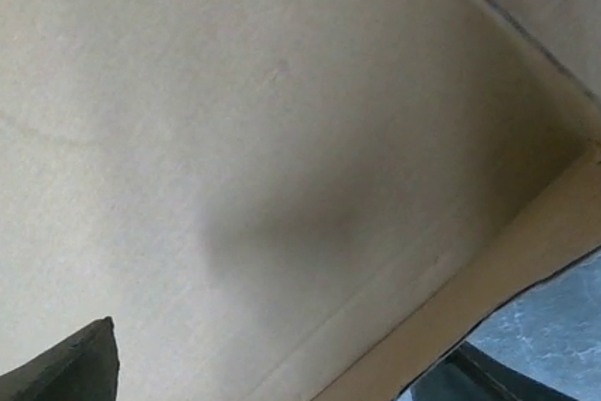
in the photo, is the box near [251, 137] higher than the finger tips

yes

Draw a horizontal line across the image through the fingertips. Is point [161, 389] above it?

no

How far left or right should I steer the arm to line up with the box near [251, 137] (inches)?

left 0.1

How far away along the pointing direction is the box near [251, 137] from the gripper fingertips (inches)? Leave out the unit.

1.7

